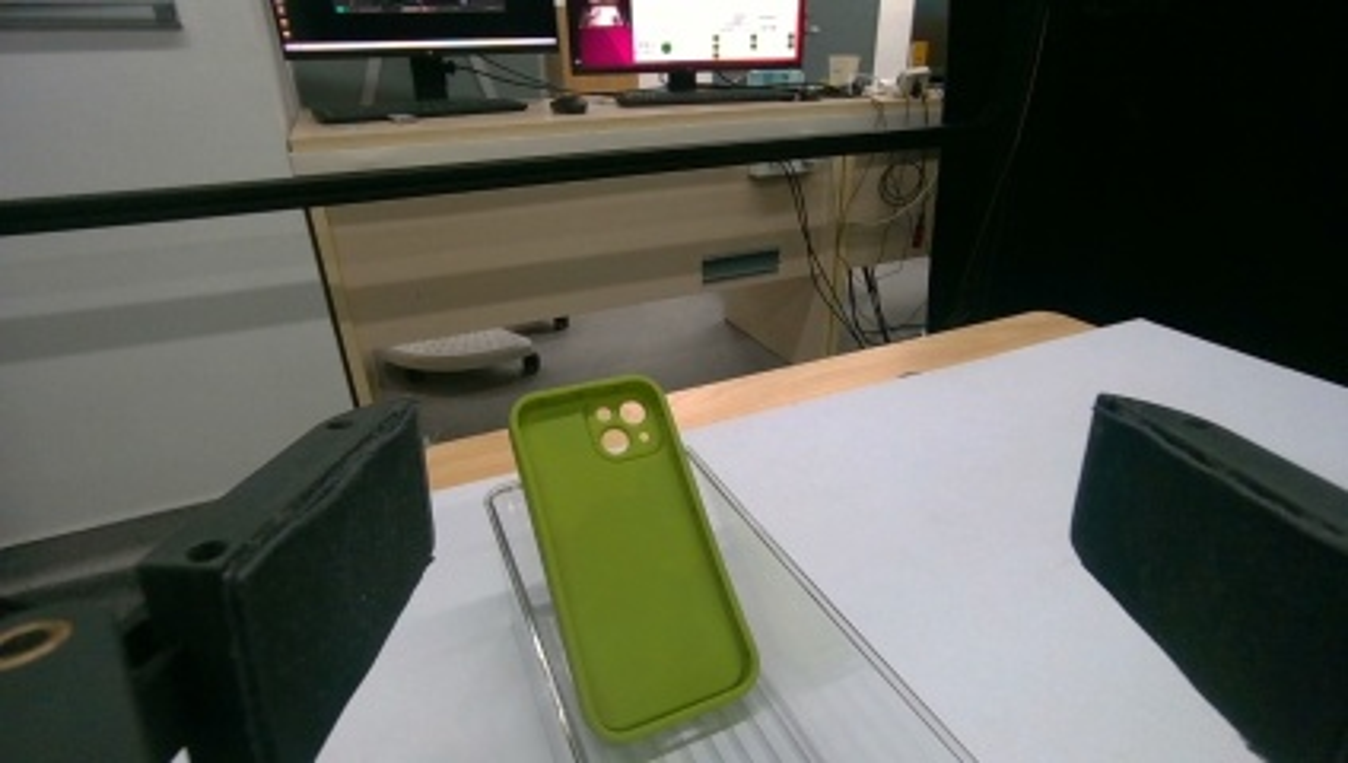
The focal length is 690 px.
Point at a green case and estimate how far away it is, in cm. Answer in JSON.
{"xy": [662, 656], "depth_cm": 28.6}
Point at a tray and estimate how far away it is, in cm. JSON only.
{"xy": [831, 707], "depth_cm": 29.0}
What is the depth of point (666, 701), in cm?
27.8
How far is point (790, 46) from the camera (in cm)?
177.0
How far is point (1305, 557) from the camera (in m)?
0.062
